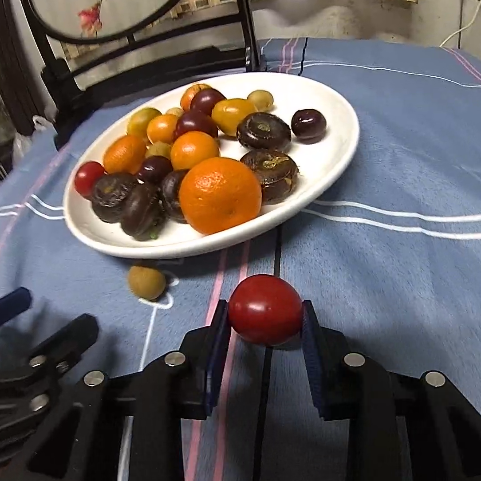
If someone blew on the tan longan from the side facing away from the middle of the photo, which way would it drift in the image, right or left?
right
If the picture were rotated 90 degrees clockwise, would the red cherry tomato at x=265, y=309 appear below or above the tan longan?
below
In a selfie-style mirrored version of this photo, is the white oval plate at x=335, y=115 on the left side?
yes
